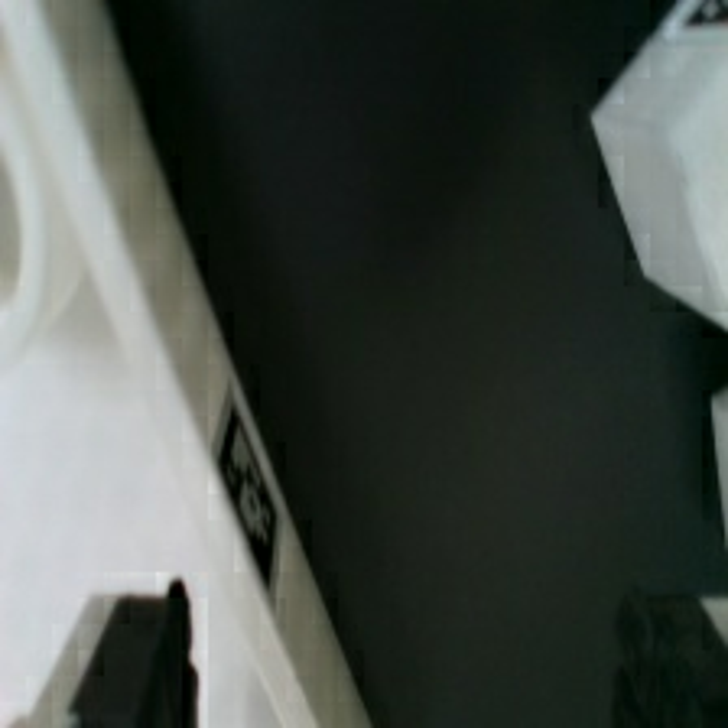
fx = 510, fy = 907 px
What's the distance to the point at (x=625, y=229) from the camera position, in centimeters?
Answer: It's 13.4 cm away.
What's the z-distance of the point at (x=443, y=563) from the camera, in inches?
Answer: 5.7 in or so.
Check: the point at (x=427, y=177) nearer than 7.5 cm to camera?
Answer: Nope
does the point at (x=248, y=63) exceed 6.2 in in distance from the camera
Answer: Nope
